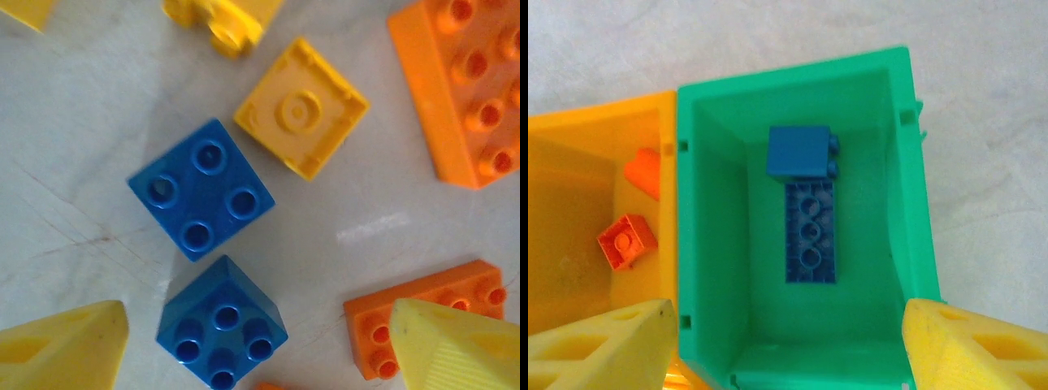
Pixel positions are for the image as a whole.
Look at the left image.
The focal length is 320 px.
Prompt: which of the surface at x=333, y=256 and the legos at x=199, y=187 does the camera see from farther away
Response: the surface at x=333, y=256

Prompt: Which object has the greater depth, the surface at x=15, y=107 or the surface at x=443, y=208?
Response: the surface at x=443, y=208

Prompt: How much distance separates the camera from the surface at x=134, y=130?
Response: approximately 10.4 centimeters

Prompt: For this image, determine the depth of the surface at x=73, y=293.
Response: approximately 11.2 centimeters

